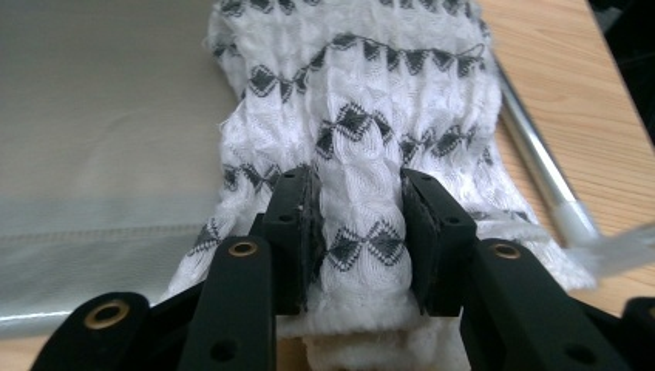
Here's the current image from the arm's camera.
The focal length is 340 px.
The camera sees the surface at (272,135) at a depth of 10.1 centimetres.
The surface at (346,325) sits 7.8 centimetres from the camera.
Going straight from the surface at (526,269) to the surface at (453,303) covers 2.0 centimetres.
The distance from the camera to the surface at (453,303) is 7.7 centimetres.
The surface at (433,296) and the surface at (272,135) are 6.2 centimetres apart.
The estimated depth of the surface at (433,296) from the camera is 7.7 centimetres.
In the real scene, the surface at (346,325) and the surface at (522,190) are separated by 10.2 centimetres, point to point.
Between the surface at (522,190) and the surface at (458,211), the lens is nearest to the surface at (458,211).
